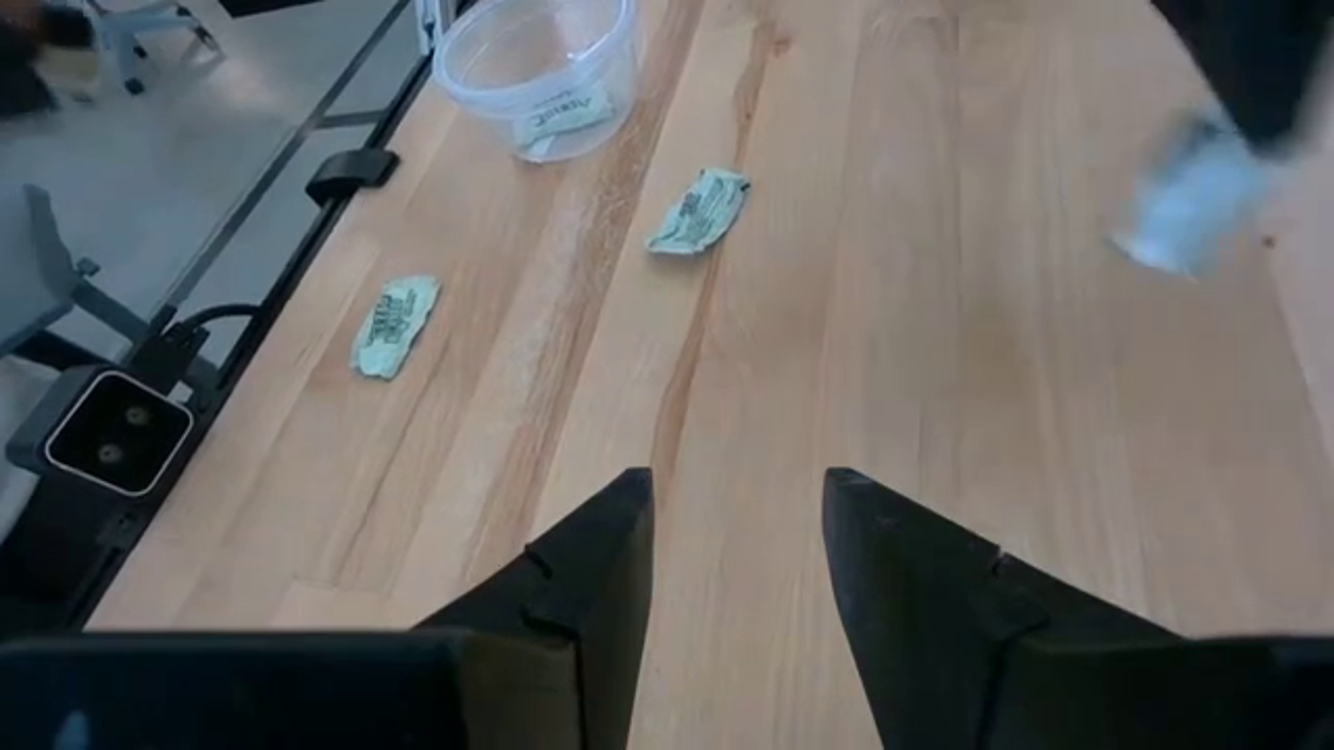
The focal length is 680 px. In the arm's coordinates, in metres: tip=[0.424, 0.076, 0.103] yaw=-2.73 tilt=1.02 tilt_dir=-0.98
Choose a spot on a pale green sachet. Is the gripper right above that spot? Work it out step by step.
Pale green sachet: pixel (390, 326)
Spot straight below the gripper: (814, 659)
Gap right in the picture: about -0.174 m
Gap up in the picture: about 0.154 m
Picture right, in the arm's axes = (cos(yaw), sin(yaw)) = (cos(-2.73), sin(-2.73)) = (-0.916, -0.400)
Picture up, in the arm's axes = (-sin(yaw), cos(yaw)) = (0.400, -0.916)
Move = gap right * picture right + gap up * picture up = -0.174 * (-0.916, -0.400) + 0.154 * (0.400, -0.916) = (0.221, -0.071) m
New position = tip + move = (0.424, 0.076) + (0.221, -0.071) = (0.645, 0.005) m
Length of the move = sqrt(0.221^2 + (-0.071)^2) = 0.232 m
Lined up (within 0.02 m)? 0.232 >= 0.02, so no
